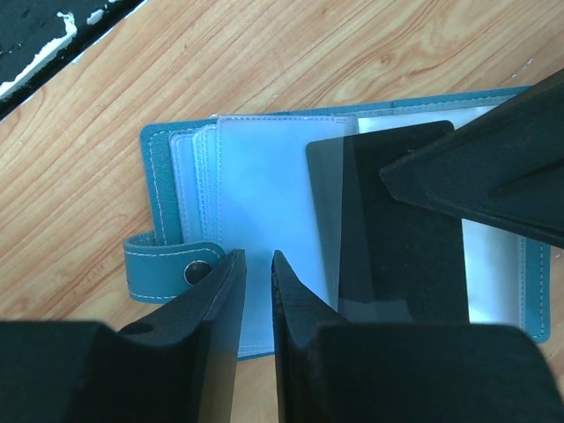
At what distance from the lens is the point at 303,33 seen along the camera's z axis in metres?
0.149

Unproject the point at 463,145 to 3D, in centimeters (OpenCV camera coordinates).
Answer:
(6.0, -2.2, 12.5)

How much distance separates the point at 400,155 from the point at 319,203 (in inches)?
1.40

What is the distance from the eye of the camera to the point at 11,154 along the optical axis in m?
0.133

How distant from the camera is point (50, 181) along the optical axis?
13.8 centimetres

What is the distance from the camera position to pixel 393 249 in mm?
151

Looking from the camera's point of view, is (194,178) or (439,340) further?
(194,178)

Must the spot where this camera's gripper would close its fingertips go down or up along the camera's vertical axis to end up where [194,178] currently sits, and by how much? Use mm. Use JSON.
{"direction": "up", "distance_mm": 31}

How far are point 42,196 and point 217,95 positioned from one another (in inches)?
2.99

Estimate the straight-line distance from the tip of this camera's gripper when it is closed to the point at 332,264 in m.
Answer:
0.032

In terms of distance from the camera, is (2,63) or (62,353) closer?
(62,353)

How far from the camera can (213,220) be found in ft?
0.475

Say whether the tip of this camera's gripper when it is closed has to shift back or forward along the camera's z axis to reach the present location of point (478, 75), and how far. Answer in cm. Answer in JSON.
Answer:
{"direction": "forward", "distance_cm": 2.1}

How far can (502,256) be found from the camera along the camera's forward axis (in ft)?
0.579

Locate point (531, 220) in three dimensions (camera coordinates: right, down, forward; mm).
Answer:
(80, 3, 123)

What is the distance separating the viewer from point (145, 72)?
13.9 centimetres

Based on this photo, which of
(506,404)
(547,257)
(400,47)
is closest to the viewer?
(506,404)

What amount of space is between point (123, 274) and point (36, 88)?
0.077 meters

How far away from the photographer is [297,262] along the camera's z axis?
0.156m

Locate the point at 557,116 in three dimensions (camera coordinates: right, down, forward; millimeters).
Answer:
(80, -28, 112)

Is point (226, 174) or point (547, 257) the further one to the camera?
point (547, 257)

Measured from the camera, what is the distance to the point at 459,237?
0.499 feet

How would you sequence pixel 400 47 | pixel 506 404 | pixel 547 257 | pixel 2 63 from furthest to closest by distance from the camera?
pixel 547 257 > pixel 400 47 > pixel 2 63 > pixel 506 404

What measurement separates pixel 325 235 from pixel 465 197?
0.053 m

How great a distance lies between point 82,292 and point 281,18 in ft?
0.437

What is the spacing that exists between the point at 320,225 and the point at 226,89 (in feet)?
0.213

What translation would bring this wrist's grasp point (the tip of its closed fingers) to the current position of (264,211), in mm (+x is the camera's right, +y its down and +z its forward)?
(4, -19, 1)
